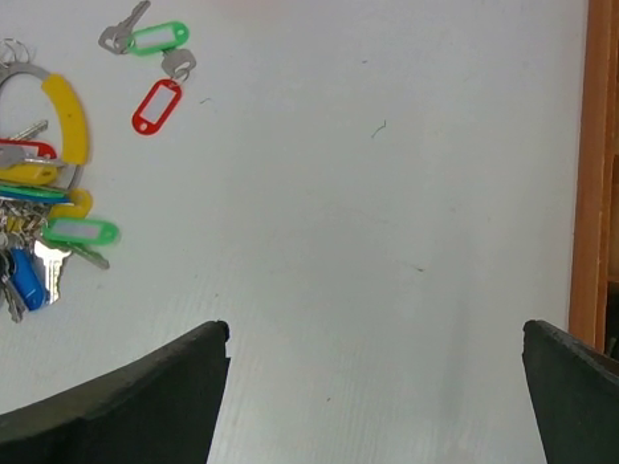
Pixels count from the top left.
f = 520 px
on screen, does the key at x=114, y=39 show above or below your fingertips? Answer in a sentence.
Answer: In the 2D image, the key at x=114, y=39 is above the fingertips.
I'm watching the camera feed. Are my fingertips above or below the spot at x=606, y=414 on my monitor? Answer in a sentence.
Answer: In the frame, the fingertips are above the spot at x=606, y=414.
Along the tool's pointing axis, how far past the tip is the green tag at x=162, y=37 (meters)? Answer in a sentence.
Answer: Counting only the direction the gripper points, the green tag at x=162, y=37 is ahead of the jaw tips by 0.315 meters.
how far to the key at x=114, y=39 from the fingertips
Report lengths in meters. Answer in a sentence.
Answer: From the end effector fingertips to the key at x=114, y=39 it is 0.384 meters.
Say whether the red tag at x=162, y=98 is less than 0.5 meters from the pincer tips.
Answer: Yes.
